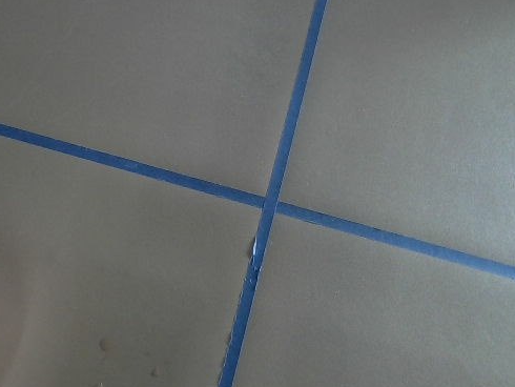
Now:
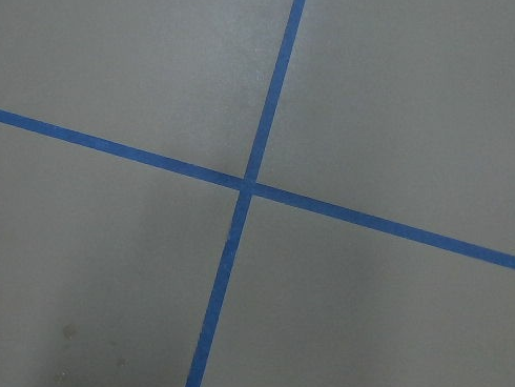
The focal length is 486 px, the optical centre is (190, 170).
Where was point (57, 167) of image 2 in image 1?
[89, 188]
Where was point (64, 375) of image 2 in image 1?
[102, 386]
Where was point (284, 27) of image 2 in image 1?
[301, 52]
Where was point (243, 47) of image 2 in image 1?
[262, 71]
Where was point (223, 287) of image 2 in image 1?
[249, 301]
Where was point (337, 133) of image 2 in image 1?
[353, 153]
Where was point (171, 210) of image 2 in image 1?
[199, 228]
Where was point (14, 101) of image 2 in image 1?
[47, 124]
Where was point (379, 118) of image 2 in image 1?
[393, 138]
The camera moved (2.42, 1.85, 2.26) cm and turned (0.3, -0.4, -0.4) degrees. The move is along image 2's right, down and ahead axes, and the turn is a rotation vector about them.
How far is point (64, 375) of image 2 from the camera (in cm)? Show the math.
In image 1: (102, 386)
Lens distortion: small
Corrected for the turn = (102, 386) rotated by (-0.3, 0.4, 0.4) degrees = (104, 388)
Parallax in x = 104 - 64 = 40 px
Pixels from centre = 104 - 190 = -86 px
Depth = (focal length · move right - pixels from centre · move ahead) / parallax = (486 · 2.42 - (-86) · 2.26) / 40 = (1176.12 - (-194.36)) / 40 = 1370.48 / 40 = 34.3 cm
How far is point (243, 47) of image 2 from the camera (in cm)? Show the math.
In image 1: (262, 71)
Lens distortion: small
Corrected for the turn = (262, 71) rotated by (-0.3, 0.4, 0.4) degrees = (266, 74)
Parallax in y = 74 - 47 = 27 px
Pixels from centre = 74 - 170 = -96 px
Depth = (focal length · move down - pixels from centre · move ahead) / parallax = (486 · 1.85 - (-96) · 2.26) / 27 = (899.1 - (-216.96)) / 27 = 1116.06 / 27 = 41.3 cm
